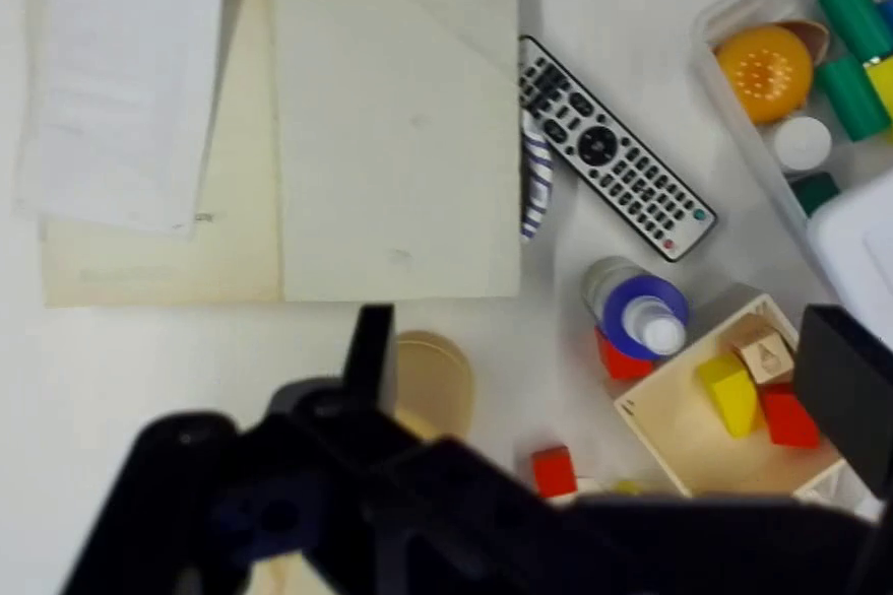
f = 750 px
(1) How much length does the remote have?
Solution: Roughly 18.2 cm
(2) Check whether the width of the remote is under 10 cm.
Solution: Yes
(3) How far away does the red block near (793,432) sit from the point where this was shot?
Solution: Roughly 54.6 cm
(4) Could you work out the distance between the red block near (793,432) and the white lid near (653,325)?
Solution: Roughly 22.8 cm
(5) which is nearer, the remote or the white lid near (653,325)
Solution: The white lid
